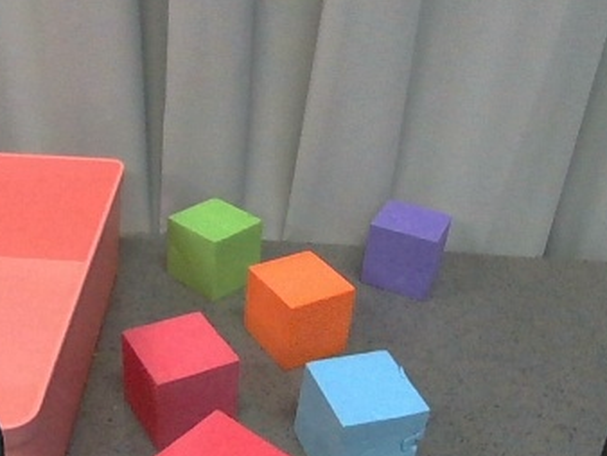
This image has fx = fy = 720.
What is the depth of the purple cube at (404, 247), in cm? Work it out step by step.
Actual size ≈ 8.1 cm
Endpoints: (393, 291), (416, 206)
Size in the image = √((416 − 393)² + (291 − 206)²) = 88 px
Distance = focal length × actual size ÷ size in the image = 720 × 8.1 ÷ 88 = 66.3 cm
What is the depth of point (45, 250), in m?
0.669
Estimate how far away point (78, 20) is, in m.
0.615
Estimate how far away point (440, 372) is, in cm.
56.7
